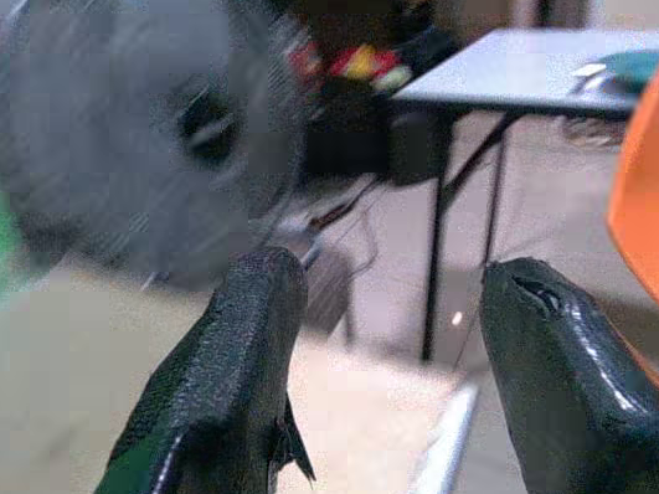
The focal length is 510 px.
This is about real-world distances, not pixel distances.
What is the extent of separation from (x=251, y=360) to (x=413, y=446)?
0.743ft

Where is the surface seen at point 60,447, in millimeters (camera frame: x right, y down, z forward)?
(-157, 117, 304)

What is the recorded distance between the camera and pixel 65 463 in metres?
0.29

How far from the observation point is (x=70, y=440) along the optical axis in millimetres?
307

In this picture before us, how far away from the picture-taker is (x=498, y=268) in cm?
9.0

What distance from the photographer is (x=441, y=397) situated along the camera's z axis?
0.29 metres

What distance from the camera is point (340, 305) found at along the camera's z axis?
96.3 cm

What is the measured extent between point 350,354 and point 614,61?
0.70 metres

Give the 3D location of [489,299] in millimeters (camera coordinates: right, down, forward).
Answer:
(30, 10, 95)

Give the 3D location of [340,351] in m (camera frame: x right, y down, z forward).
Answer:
(0.007, 0.068, 0.329)

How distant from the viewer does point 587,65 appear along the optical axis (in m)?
0.85

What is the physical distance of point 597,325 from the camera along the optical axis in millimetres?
68

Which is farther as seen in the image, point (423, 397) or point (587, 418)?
point (423, 397)

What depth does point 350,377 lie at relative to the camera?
0.31m

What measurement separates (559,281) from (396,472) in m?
0.21

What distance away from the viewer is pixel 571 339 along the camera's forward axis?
0.220 feet

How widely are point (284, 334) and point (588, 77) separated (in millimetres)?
876

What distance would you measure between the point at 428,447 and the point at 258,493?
218mm

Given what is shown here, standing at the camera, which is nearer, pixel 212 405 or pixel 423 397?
pixel 212 405

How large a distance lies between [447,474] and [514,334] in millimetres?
195
